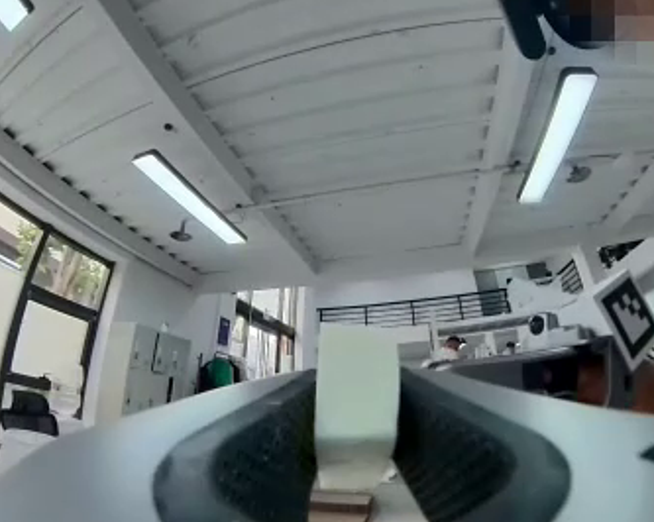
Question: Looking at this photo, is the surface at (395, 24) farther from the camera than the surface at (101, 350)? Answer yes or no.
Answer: no

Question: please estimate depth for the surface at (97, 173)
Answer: 2.30m

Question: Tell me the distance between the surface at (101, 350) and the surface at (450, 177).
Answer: 3.98m

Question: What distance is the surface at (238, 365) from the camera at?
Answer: 4.59m

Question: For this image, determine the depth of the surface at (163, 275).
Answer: 3.85m

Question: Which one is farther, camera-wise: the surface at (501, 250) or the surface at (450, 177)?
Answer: the surface at (501, 250)

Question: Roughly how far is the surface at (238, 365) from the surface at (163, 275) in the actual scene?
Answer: 1.83m

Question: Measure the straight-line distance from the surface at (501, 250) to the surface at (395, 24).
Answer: 2.91m

